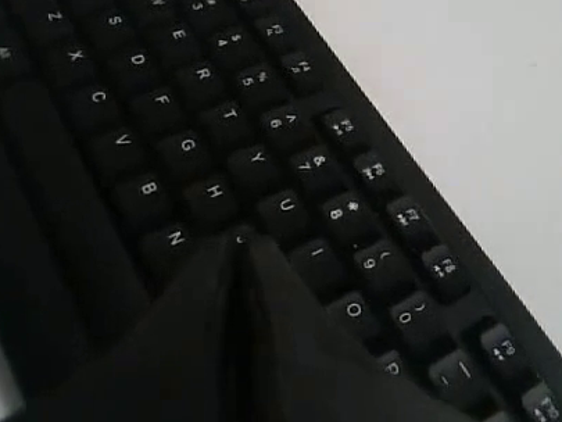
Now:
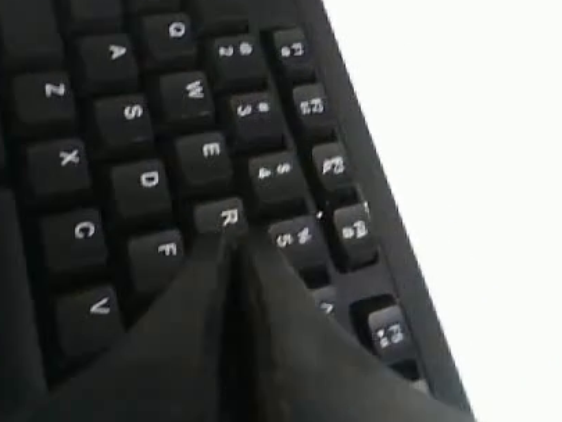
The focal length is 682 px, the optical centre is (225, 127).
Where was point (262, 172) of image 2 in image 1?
[221, 44]
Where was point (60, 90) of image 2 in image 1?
[59, 16]
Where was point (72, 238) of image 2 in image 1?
[91, 104]
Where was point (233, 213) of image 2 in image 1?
[205, 72]
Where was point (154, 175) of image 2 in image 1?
[140, 58]
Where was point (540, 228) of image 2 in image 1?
[461, 63]
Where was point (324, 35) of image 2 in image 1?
out of view
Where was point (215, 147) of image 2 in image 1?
[181, 33]
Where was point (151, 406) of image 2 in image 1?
on the gripper
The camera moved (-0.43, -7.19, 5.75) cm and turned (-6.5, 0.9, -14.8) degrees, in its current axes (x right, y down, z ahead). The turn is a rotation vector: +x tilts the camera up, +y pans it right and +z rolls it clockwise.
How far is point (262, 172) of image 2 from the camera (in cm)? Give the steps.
In image 1: (221, 44)
Lens distortion: small
Corrected for the turn = (221, 44) rotated by (6.5, -0.9, 14.8) degrees = (242, -35)
Parallax in y = -35 - 172 = -207 px
Pixels from centre = -35 - 127 = -162 px
Depth = (focal length × move down - pixels from centre × move ahead) / parallax = (682 × (-7.19) - (-162) × 5.75) / (-207) = (-4903.58 - (-931.5)) / (-207) = -3972.08 / (-207) = 19.2 cm
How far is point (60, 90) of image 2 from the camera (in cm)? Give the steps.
In image 1: (59, 16)
Lens distortion: small
Corrected for the turn = (59, 16) rotated by (6.5, -0.9, 14.8) degrees = (88, -107)
Parallax in y = -107 - 90 = -197 px
Pixels from centre = -107 - 127 = -234 px
Depth = (focal length × move down - pixels from centre × move ahead) / parallax = (682 × (-7.19) - (-234) × 5.75) / (-197) = (-4903.58 - (-1345.5)) / (-197) = -3558.08 / (-197) = 18.1 cm
